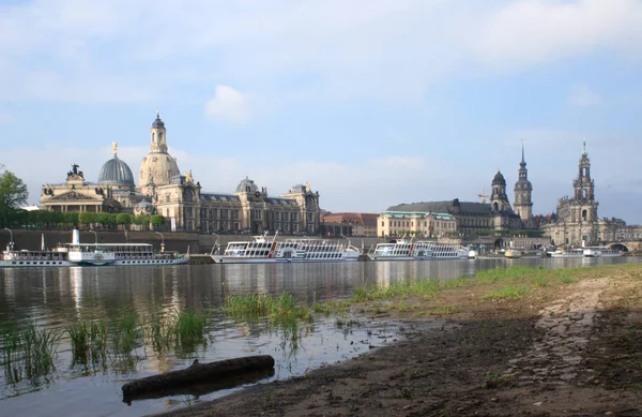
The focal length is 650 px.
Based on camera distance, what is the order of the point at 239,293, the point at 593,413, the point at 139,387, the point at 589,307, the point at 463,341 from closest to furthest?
the point at 593,413 < the point at 139,387 < the point at 463,341 < the point at 589,307 < the point at 239,293

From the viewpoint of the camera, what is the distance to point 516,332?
1741 cm

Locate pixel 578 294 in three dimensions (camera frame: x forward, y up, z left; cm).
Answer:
(2494, -327, -982)

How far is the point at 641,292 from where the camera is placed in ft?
75.5

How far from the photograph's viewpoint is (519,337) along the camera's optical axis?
16672 millimetres

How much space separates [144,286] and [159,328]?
2718 cm

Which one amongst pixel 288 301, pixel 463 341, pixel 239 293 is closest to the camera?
pixel 463 341

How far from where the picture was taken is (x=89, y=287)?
152ft

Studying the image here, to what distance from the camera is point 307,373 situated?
15.0 meters

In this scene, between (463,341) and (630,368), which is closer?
(630,368)

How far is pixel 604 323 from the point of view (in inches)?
668

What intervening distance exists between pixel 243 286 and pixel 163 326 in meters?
24.9

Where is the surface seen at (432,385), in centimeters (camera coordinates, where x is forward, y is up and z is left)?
(1205, -326, -206)

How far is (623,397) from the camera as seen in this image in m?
9.48

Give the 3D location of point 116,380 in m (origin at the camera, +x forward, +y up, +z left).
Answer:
(15.45, -4.05, 4.85)

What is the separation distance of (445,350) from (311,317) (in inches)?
377

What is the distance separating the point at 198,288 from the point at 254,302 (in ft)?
58.5

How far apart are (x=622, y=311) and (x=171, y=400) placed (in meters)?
13.0

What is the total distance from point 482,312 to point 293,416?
13382 mm

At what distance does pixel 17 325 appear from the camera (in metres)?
24.7

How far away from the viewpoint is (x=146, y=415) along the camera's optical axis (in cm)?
1236

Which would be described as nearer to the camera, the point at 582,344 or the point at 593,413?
the point at 593,413

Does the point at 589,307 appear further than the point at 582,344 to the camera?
Yes
